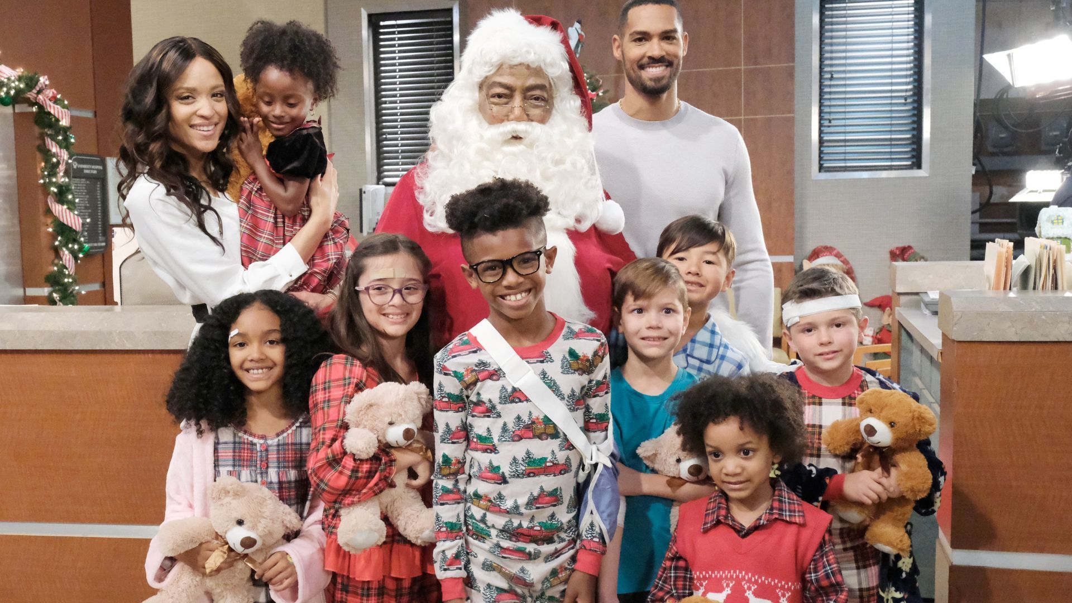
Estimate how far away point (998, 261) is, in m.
2.73
